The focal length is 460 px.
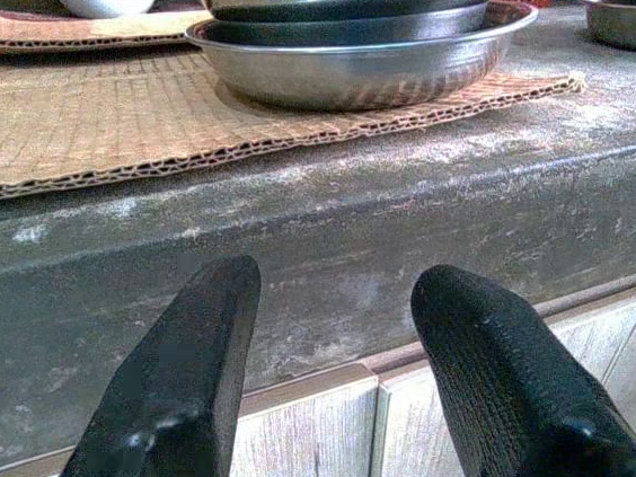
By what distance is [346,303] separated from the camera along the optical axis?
0.540 feet

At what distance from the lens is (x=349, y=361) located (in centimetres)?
18.4

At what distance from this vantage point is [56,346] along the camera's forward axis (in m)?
0.132

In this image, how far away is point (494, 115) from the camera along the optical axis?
203 millimetres

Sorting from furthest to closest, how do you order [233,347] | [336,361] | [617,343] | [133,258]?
[617,343], [336,361], [133,258], [233,347]

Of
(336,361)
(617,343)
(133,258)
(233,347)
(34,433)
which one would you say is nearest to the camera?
(233,347)

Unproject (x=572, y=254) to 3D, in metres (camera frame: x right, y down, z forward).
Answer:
(0.108, 0.007, 0.197)

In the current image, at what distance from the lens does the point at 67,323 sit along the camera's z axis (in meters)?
0.129

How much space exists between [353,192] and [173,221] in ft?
0.184

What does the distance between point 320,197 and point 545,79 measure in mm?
123

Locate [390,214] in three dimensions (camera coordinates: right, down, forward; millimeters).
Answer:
(23, -8, 150)

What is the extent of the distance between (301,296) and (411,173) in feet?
0.183

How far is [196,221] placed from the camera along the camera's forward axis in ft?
0.438

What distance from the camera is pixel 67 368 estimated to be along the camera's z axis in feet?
0.451

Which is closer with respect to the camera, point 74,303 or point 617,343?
point 74,303

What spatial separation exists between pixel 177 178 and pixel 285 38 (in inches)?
2.73

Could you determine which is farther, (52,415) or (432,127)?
(432,127)

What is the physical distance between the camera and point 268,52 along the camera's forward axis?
162 mm

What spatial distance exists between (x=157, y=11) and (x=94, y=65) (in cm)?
24.9

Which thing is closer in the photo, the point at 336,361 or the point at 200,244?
the point at 200,244

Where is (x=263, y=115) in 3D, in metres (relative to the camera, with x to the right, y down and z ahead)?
(-0.023, -0.051, 0.192)

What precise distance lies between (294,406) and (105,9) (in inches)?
17.82

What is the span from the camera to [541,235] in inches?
7.19
